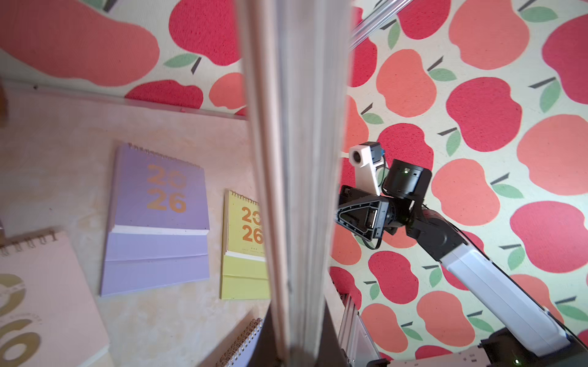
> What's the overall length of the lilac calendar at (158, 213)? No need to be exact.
22 centimeters
